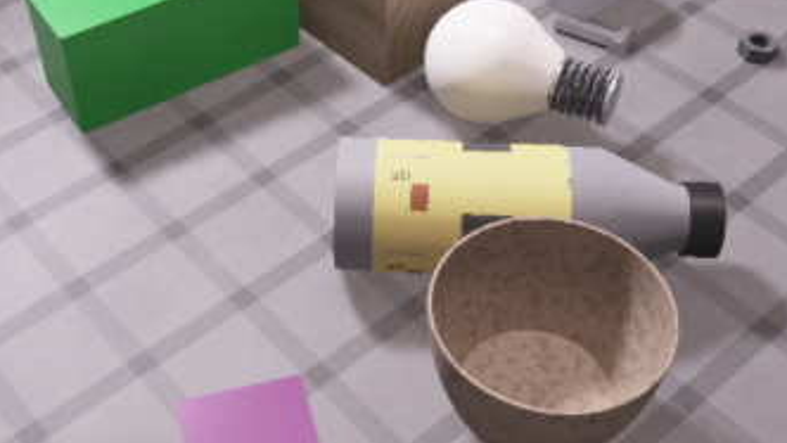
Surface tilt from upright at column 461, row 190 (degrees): 62 deg
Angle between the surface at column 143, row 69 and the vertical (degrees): 0 deg
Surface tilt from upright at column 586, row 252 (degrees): 6 deg
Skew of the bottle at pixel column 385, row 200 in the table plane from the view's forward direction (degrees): 90 deg
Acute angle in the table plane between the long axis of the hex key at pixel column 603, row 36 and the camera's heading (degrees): 62 deg
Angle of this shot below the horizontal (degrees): 48 deg
